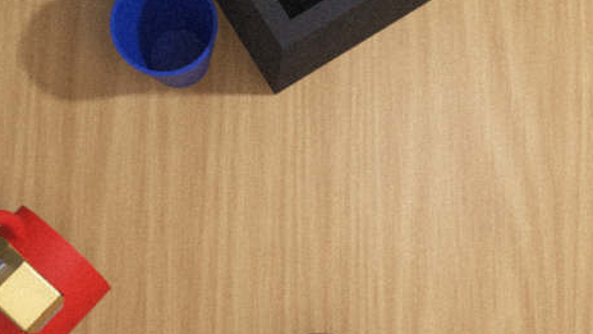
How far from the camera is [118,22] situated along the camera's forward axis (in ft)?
1.72

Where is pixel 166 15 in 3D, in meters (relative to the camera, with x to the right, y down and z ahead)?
(-0.105, -0.122, 0.594)

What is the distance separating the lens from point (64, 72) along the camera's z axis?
62.2 centimetres

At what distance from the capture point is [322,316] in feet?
2.04

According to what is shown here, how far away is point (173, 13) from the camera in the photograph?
59.1 centimetres

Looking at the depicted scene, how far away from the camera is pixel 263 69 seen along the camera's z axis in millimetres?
602

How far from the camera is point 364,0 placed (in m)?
0.47

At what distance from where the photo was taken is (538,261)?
24.97 inches

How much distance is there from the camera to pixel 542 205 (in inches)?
25.11

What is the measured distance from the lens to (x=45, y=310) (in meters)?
0.39
